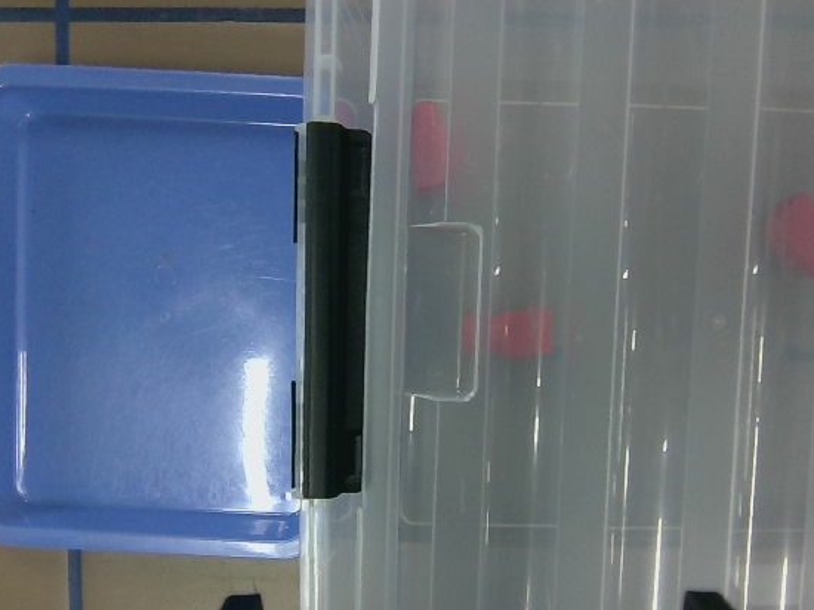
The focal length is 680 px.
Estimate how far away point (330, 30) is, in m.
0.317
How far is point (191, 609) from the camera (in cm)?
50.9
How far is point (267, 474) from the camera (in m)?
0.500
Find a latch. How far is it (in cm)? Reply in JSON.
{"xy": [329, 307], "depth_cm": 32.0}
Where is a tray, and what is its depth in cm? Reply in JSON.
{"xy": [126, 307], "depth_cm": 49.2}
